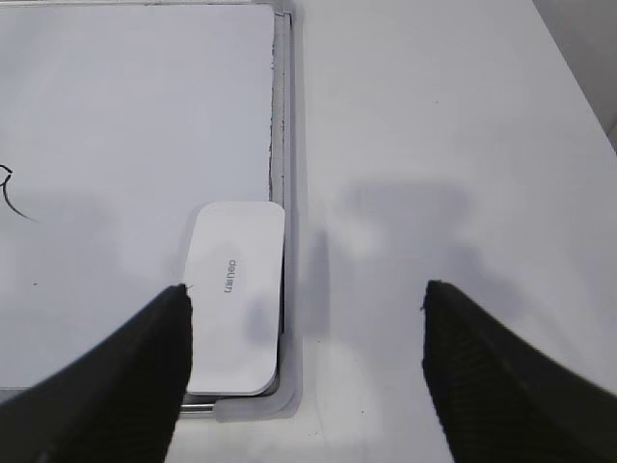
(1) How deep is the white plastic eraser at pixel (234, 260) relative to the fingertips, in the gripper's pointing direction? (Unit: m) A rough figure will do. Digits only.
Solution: 0.16
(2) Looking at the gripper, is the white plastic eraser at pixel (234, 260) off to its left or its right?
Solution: left
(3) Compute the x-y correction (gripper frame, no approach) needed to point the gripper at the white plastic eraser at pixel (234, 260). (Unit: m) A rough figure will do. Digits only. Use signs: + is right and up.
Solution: (-0.04, -0.08)
